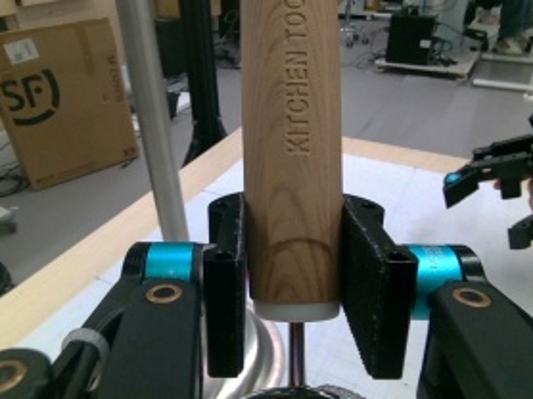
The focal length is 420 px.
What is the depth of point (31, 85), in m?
1.660
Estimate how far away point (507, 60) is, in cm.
345.2
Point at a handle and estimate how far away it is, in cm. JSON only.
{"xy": [292, 102], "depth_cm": 8.5}
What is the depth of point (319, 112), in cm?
8.6
